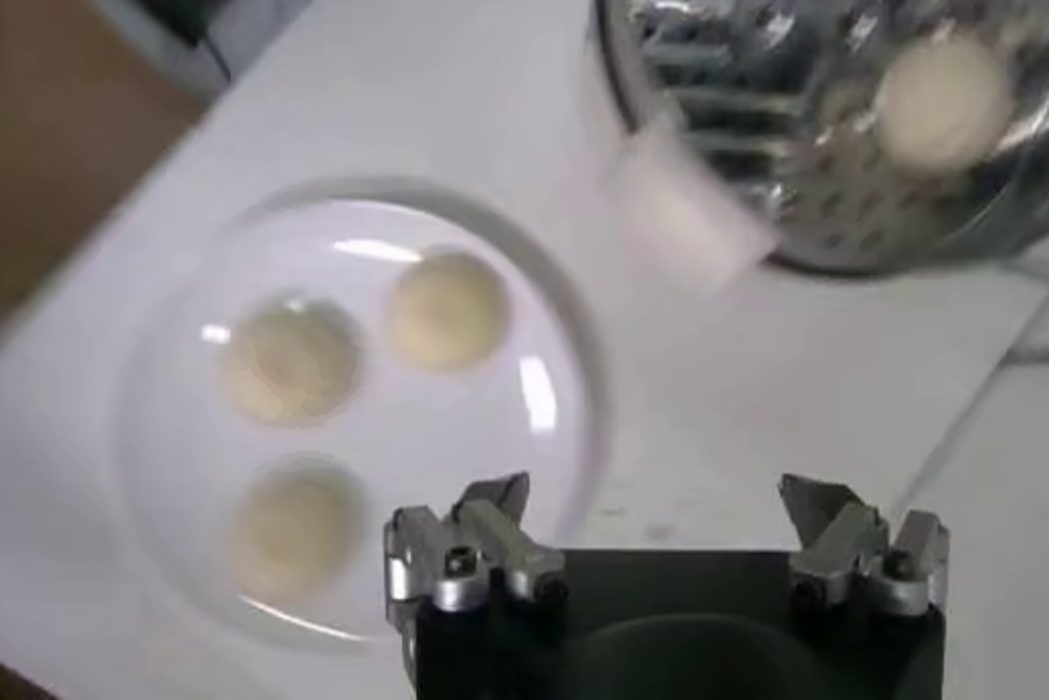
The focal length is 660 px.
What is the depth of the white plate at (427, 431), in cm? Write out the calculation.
Physical size ≈ 31.4 cm
Edge pixels: (132, 532), (543, 295)
Size in pixels = √((543 − 132)² + (532 − 295)²) = 474 px
Distance = focal length × physical size / size in pixels = 660 × 31.4 / 474 = 43.7 cm
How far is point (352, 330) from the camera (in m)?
0.453
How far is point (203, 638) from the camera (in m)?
0.439
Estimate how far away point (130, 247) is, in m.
0.437
